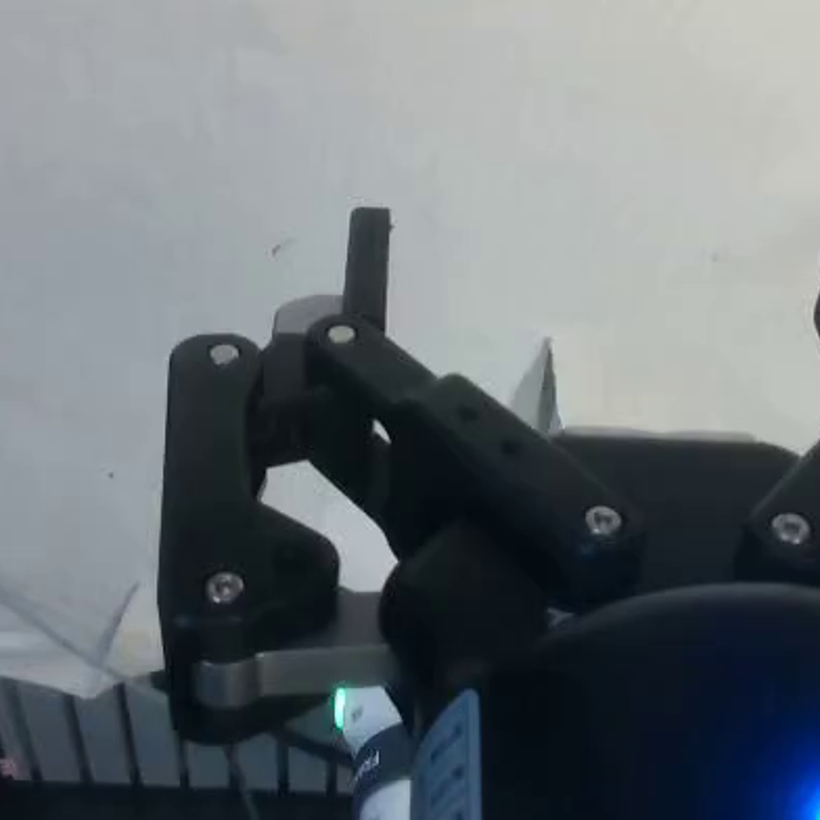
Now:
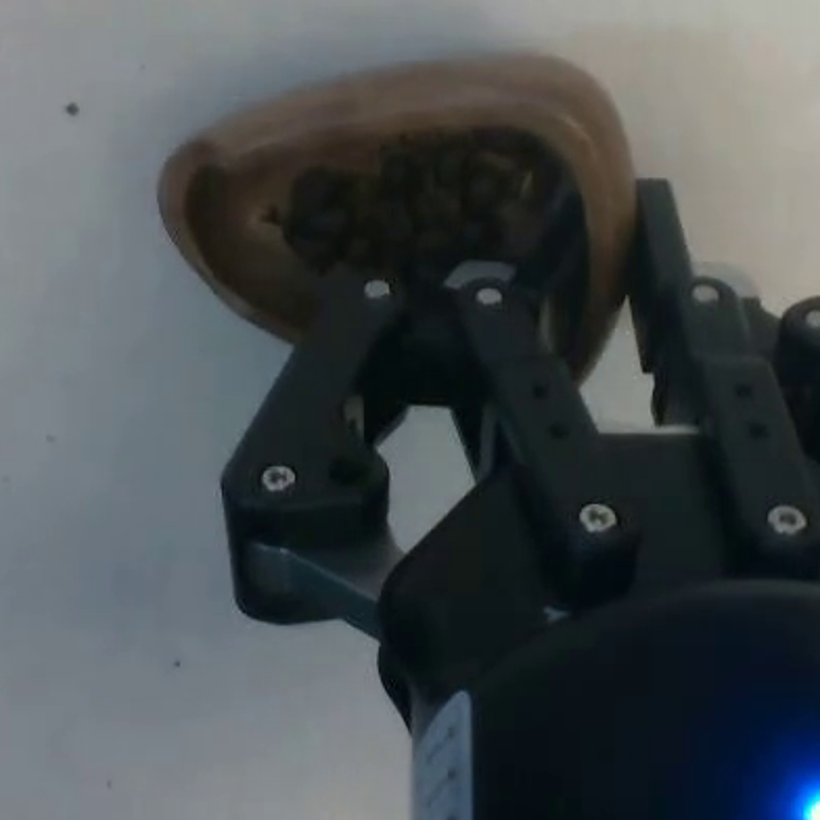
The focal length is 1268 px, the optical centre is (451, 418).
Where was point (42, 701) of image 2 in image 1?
out of view
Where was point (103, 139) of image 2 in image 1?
out of view
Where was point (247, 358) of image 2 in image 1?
out of view
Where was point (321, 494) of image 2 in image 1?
moved
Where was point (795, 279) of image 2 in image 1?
out of view
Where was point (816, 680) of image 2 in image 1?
on the gripper
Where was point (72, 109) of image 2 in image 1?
out of view
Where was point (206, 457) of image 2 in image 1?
out of view
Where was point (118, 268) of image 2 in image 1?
out of view
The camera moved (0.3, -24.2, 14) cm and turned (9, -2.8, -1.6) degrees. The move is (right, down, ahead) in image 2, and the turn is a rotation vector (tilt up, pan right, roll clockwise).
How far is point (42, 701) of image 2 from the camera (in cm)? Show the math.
Same point in image 1: out of view, so can't triangulate
Depth ≈ 41.5 cm
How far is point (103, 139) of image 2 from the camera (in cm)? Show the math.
Same point in image 1: out of view, so can't triangulate
Depth ≈ 29.2 cm
